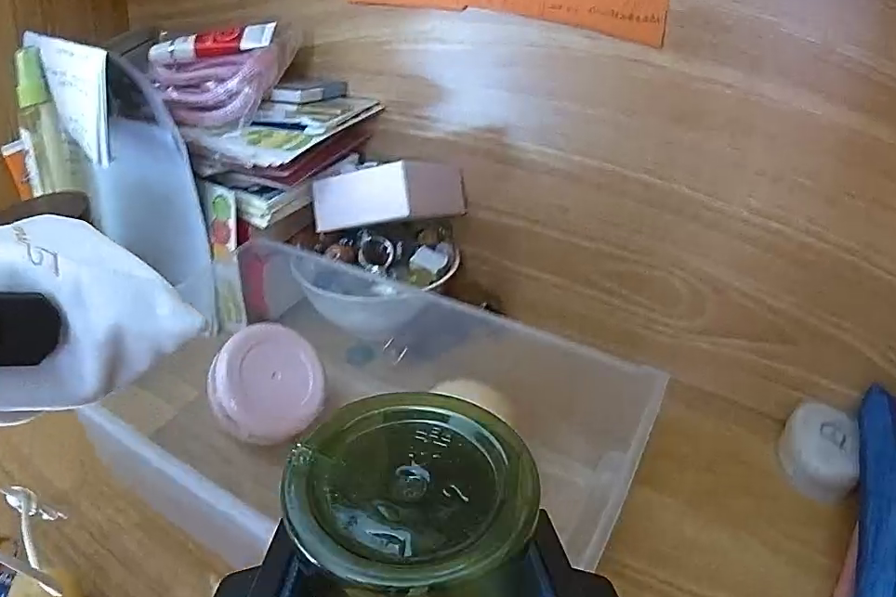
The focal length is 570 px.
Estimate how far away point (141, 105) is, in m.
0.285
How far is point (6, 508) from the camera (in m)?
0.267
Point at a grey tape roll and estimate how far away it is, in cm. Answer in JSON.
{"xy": [821, 451], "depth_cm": 28.0}
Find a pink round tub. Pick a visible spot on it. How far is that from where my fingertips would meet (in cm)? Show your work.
Where the fingertips would meet: pixel (416, 542), depth ≈ 12.9 cm
Pink round tub: pixel (268, 386), depth ≈ 28.3 cm
Ahead = object depth - fingertip depth = 28.3 - 12.9 = 15.4 cm
Right of the fingertips ≈ -7.4 cm
Down from the fingertips ≈ -3.5 cm
Total distance = √(ahead² + right² + down²) = √(15.4² + (-7.4)² + (-3.5)²) = 17.4 cm
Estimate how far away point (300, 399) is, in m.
0.290
